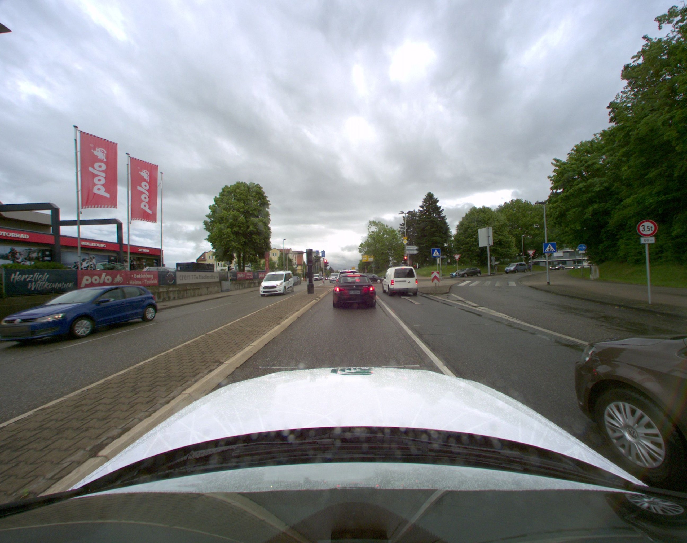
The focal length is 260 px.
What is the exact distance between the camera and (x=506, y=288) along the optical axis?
1834 centimetres

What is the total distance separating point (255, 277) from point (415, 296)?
25.9 meters

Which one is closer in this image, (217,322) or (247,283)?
(217,322)

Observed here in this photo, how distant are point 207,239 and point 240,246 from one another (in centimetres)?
653

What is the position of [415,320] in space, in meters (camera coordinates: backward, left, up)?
(-7.87, -2.05, -1.52)

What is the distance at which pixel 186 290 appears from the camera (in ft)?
64.7

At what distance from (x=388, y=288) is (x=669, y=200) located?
16.9 metres

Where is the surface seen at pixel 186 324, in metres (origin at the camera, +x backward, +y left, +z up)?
(-8.41, 5.29, -1.75)

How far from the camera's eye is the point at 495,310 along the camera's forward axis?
942 centimetres

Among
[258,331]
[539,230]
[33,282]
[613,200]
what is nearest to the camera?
[258,331]

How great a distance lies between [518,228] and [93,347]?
83537mm

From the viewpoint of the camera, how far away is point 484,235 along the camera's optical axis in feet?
142

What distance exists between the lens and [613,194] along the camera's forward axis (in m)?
22.7

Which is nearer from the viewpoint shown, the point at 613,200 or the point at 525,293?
the point at 525,293

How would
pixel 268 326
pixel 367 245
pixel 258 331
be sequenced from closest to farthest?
pixel 258 331 < pixel 268 326 < pixel 367 245

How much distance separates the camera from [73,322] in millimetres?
7306

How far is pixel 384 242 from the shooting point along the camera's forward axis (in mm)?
62916

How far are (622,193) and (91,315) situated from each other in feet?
102

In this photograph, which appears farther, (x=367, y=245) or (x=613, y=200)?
(x=367, y=245)

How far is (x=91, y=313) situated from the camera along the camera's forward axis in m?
7.70

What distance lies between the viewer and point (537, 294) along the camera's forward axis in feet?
47.7

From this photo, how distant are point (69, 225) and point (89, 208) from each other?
97.5 ft

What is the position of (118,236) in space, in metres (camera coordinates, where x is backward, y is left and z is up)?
(-32.69, 29.23, 4.25)
